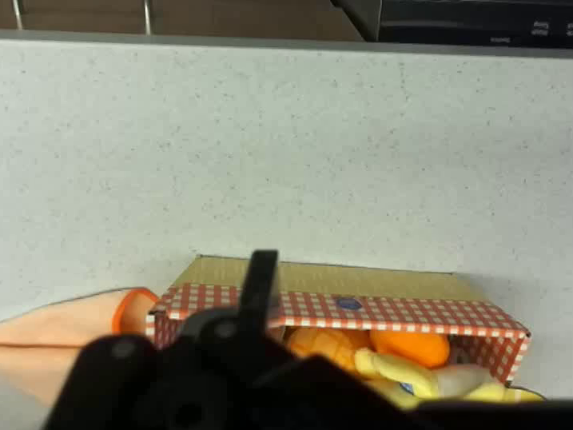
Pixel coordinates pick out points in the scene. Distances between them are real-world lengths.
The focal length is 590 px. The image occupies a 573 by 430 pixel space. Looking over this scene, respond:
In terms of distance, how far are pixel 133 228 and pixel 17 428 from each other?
25.1 cm

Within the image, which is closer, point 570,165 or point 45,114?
point 45,114

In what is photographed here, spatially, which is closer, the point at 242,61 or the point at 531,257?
the point at 242,61

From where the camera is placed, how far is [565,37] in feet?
1.517

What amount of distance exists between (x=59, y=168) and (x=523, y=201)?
1.181 ft

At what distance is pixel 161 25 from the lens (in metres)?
0.473

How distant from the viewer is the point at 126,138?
0.423 meters

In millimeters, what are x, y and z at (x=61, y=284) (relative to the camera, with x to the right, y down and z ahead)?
(-180, 56, 484)

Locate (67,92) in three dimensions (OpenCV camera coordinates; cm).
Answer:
(-14.8, -8.3, 40.3)

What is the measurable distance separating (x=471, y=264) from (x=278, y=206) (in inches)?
7.02

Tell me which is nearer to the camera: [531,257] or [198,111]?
[198,111]

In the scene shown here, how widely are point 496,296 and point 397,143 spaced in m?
0.186

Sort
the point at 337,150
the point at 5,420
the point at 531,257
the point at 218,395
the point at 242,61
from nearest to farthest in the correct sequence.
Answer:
1. the point at 218,395
2. the point at 242,61
3. the point at 337,150
4. the point at 531,257
5. the point at 5,420

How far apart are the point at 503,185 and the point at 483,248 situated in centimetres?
6.1

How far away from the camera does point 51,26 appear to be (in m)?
0.453

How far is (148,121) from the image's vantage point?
0.417 m

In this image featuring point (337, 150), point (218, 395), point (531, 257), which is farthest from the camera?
point (531, 257)

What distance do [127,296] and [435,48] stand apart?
304 mm

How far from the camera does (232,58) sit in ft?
1.304

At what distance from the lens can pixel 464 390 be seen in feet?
1.274

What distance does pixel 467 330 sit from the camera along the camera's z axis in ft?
1.326

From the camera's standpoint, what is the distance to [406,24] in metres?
0.449

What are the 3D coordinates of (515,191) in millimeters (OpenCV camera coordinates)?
(185, -19, 465)
